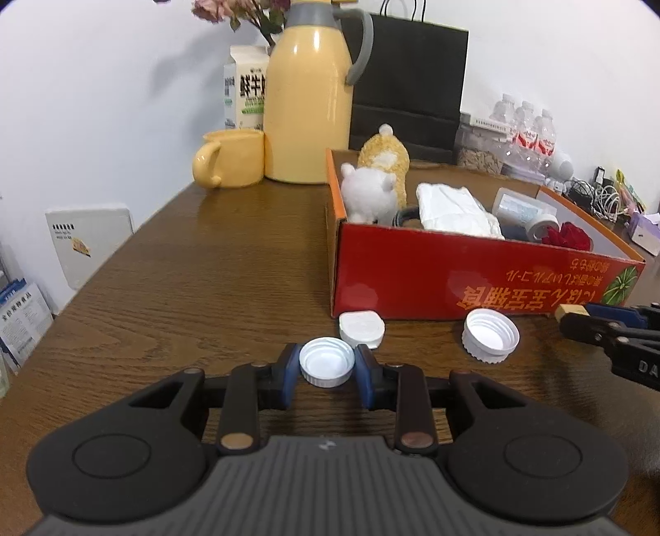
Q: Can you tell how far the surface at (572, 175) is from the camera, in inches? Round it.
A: Around 23 inches.
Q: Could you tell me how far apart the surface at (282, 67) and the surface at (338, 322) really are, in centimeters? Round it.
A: Around 37 centimeters.
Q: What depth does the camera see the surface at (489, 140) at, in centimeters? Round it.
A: Around 51 centimeters.
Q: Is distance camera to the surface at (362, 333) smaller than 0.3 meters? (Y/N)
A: Y.
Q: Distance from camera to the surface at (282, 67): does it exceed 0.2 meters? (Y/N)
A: Y.
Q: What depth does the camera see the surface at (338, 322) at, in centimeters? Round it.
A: Around 20 centimeters.
